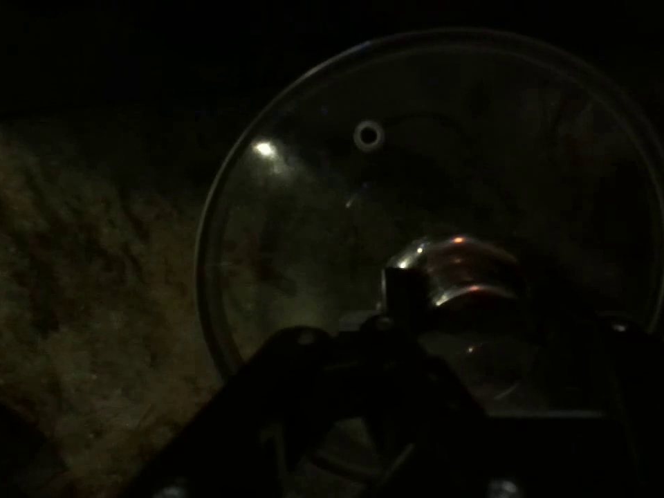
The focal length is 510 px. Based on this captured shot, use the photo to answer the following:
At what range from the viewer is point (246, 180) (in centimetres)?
20.6

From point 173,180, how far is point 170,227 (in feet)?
0.066

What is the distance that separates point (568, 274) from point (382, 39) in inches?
4.80

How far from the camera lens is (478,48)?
7.21 inches

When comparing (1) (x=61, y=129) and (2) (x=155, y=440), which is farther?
(2) (x=155, y=440)

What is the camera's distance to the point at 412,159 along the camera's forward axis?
7.81 inches

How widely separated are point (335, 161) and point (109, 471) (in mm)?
185

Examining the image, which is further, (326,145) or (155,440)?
(155,440)

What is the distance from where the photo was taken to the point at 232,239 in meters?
0.213

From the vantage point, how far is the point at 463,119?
0.192 m

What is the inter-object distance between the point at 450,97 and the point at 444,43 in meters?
0.019

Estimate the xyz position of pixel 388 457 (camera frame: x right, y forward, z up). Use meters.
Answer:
(0.012, 0.104, -0.043)

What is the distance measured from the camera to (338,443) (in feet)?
0.760

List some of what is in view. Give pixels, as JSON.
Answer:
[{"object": "round glass lid", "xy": [440, 138]}]

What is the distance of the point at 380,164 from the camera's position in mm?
200

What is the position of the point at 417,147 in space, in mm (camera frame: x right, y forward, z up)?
(34, 197, 40)

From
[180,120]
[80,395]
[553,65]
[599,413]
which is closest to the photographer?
[599,413]

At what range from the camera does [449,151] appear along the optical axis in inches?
7.74
